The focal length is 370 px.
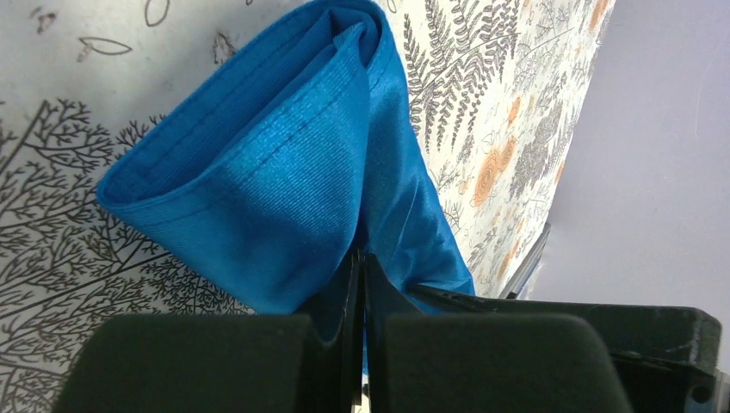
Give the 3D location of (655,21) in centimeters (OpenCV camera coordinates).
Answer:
(40.2, -26.4, 51.0)

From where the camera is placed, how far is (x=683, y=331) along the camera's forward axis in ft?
0.43

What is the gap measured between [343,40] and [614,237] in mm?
736

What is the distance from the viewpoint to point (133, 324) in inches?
1.34

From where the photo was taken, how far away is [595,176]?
64.0cm

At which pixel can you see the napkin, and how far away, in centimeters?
(276, 172), 8.7 centimeters

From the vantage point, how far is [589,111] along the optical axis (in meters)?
0.60

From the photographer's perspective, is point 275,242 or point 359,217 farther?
point 359,217

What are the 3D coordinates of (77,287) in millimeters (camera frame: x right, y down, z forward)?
(-60, 16, 76)

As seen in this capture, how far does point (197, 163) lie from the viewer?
0.08 m

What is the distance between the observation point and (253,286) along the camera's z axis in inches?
4.05

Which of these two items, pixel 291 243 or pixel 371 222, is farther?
pixel 371 222

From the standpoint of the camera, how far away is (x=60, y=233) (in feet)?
0.23

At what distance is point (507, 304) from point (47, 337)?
16.9 cm

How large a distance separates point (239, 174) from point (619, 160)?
0.69 metres

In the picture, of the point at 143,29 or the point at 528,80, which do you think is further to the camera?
the point at 528,80

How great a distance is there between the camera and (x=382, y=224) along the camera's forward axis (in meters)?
0.14

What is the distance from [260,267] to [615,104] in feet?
2.17
